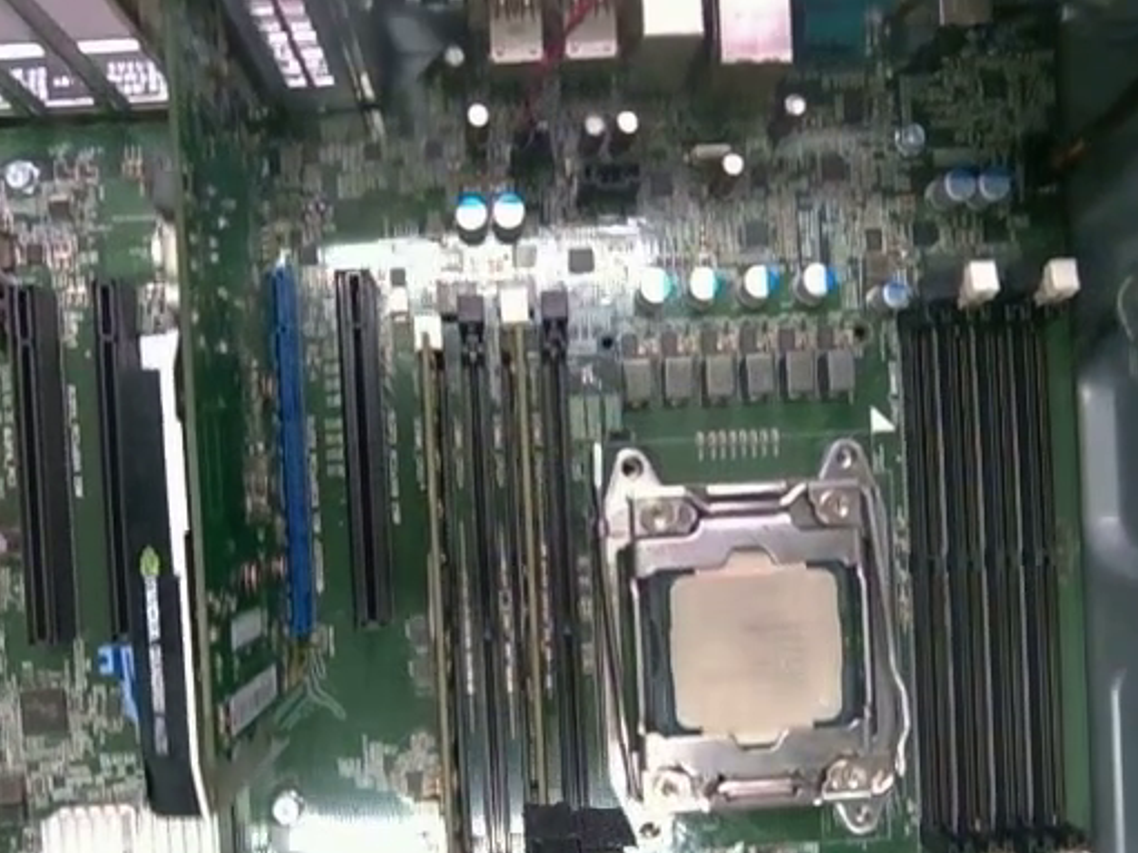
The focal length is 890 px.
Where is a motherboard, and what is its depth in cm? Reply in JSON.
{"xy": [326, 493], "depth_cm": 22.7}
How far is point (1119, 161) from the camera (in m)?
0.212
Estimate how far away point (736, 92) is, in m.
0.215
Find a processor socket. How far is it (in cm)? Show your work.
Location: (756, 693)
Endpoints: (750, 484), (760, 807)
Apparent size = sqrt((760 - 750)^2 + (807 - 484)^2) = 323 px
Actual size ≈ 8.3 cm
Distance = focal length * actual size / apparent size = 890 * 8.3 / 323 = 22.9 cm
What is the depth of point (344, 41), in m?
0.194
